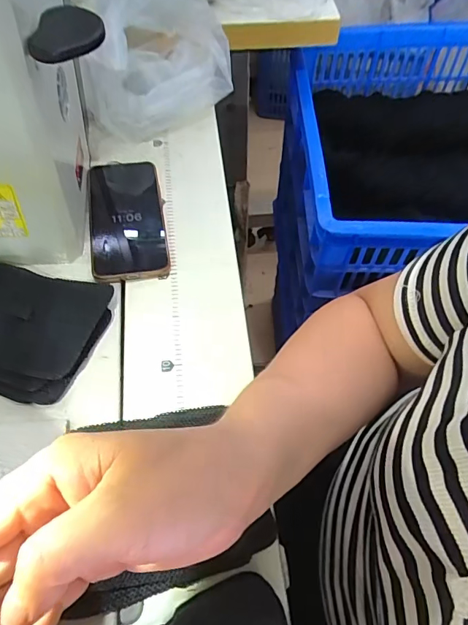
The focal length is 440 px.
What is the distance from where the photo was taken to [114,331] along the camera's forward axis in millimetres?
403

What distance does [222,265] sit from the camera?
1.528 feet

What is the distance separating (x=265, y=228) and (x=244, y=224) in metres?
0.301

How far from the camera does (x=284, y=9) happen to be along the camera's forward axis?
66.7 centimetres

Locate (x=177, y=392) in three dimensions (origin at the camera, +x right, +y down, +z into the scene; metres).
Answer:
(-0.049, 0.069, 0.380)

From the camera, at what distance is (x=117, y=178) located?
0.594 m

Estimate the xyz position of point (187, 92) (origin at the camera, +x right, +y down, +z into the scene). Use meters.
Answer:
(-0.057, -0.267, 0.538)

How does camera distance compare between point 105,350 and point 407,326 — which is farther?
point 105,350

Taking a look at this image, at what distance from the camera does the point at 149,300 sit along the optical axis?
1.412 feet

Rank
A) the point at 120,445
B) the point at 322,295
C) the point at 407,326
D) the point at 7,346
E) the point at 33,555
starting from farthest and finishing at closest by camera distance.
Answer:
the point at 322,295 > the point at 7,346 > the point at 407,326 > the point at 120,445 > the point at 33,555

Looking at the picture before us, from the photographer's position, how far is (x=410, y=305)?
0.290 meters

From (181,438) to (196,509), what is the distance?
28mm

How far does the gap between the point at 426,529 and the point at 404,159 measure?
729 mm

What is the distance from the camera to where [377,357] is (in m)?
0.309

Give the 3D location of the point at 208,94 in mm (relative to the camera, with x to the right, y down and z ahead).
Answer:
(-32, -270, 549)

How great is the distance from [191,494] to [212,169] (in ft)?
1.439

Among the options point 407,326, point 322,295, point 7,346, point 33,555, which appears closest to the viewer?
point 33,555

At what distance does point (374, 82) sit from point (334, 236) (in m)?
0.459

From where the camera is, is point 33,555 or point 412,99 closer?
point 33,555

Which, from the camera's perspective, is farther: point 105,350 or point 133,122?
point 133,122

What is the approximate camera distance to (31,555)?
0.490ft

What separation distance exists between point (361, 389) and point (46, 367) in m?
0.242

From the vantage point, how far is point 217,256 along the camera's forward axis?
0.468m
